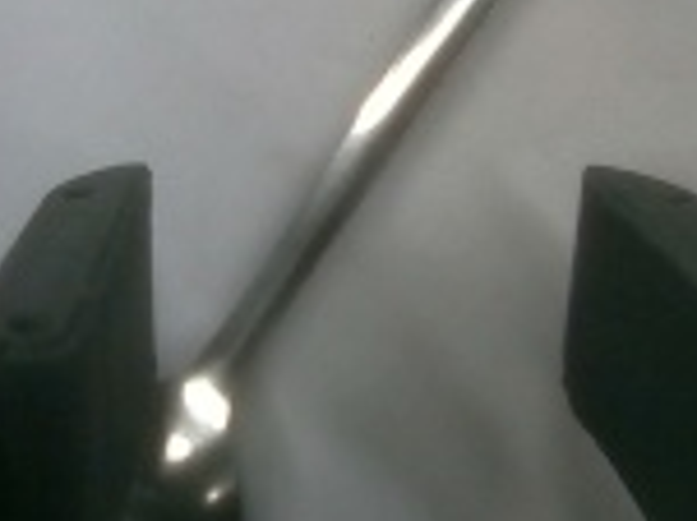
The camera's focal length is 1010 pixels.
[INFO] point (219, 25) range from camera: 5.0 in.
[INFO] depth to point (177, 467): 4.8 in.
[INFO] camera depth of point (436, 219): 4.9 in.
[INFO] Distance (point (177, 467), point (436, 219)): 1.7 in.
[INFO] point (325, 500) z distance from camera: 4.8 in.
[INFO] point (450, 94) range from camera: 4.9 in.
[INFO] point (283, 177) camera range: 4.9 in.
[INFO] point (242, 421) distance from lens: 4.9 in.
